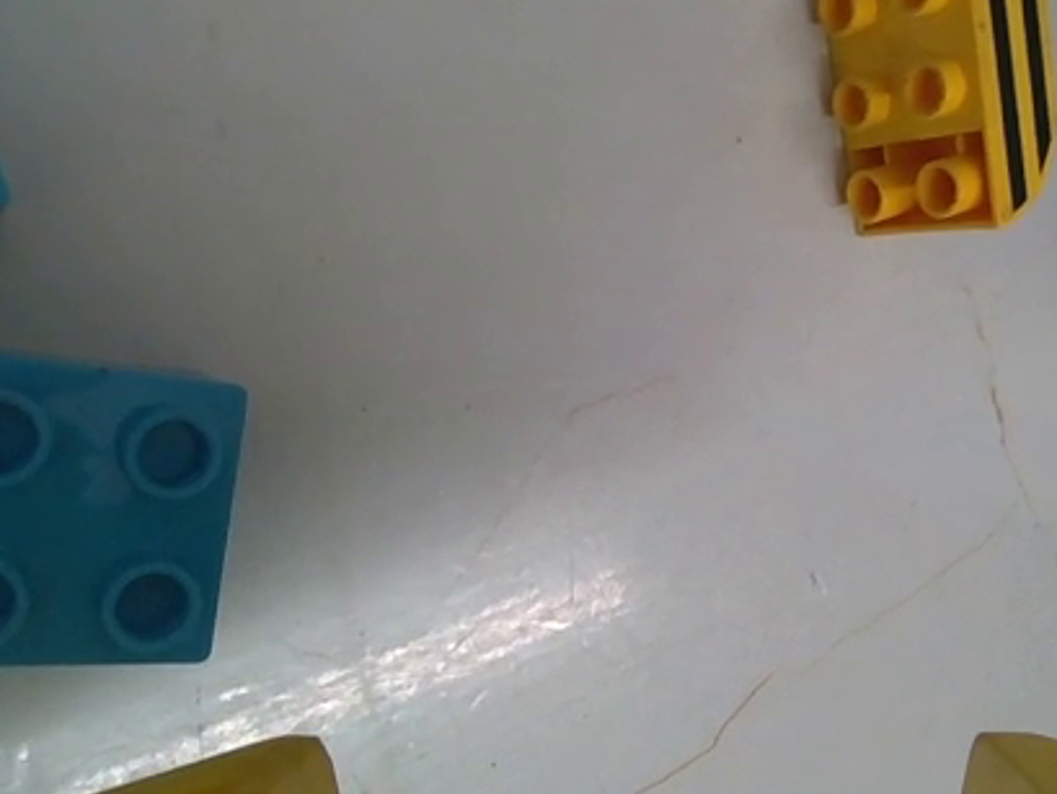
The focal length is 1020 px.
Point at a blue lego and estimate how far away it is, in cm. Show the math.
Pixel: (14, 508)
Opposite edges: (24, 358), (24, 663)
Apparent span = 663 − 358 = 305 px
Actual span ≈ 3.1 cm
Depth = focal length × actual span / apparent span = 1020 × 3.1 / 305 = 10.4 cm
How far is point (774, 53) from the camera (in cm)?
17.4
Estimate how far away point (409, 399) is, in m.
0.143
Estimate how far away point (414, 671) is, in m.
0.148
